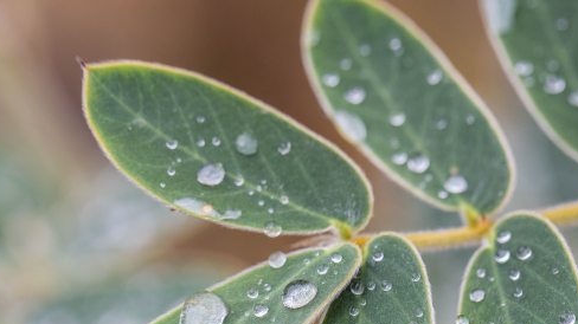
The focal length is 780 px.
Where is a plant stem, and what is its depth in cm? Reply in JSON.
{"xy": [552, 214], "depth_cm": 4.8}
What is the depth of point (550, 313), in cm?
4.3
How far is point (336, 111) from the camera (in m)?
0.05
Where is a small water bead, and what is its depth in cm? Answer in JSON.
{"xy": [201, 319], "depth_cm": 4.1}
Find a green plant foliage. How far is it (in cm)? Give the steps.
Pixel: (222, 151)
Opposite edges: (84, 90), (368, 215)
Apparent size = sqrt((368 - 84)^2 + (215 - 90)^2) = 310 px
Real size: about 1.8 cm
Distance from the camera = focal length * real size / apparent size = 780 * 1.8 / 310 = 4.5 cm
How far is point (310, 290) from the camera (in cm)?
4.3
